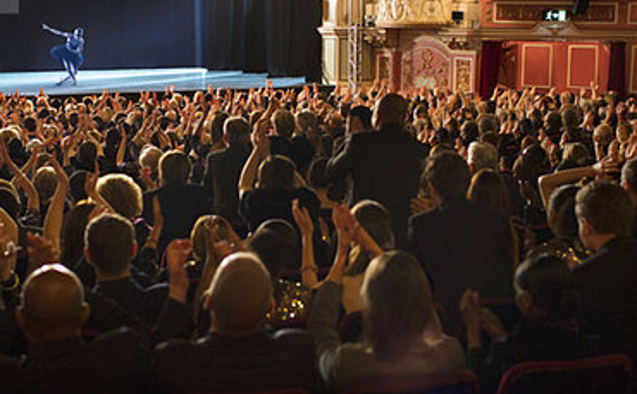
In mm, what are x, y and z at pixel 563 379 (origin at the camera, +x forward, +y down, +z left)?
(2320, 483, -648)

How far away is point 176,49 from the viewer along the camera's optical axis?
2593cm

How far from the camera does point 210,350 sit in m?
2.27

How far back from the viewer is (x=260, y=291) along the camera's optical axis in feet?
7.47

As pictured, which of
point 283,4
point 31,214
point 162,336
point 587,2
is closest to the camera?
point 162,336

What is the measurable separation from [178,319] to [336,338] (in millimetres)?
496

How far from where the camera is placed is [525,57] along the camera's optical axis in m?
18.8

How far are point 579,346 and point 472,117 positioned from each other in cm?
661

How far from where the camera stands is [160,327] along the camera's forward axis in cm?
268

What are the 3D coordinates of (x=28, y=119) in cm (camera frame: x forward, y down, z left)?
(857, -78, 292)

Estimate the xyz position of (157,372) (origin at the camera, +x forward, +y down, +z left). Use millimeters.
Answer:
(2289, 470, 430)

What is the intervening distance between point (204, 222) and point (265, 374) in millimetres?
1305

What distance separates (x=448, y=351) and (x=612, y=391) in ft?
1.48

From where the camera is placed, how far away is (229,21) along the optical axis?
24.3 m

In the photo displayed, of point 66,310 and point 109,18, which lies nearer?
point 66,310

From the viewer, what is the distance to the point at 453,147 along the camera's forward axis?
717 cm

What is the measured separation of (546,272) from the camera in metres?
2.40

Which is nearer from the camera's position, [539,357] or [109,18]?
[539,357]

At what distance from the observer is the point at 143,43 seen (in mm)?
25786

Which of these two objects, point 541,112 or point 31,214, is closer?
point 31,214

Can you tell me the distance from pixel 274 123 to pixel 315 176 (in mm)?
939

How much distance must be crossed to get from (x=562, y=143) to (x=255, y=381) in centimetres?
523

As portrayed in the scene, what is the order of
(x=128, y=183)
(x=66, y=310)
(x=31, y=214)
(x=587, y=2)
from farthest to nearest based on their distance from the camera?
(x=587, y=2) > (x=31, y=214) > (x=128, y=183) > (x=66, y=310)
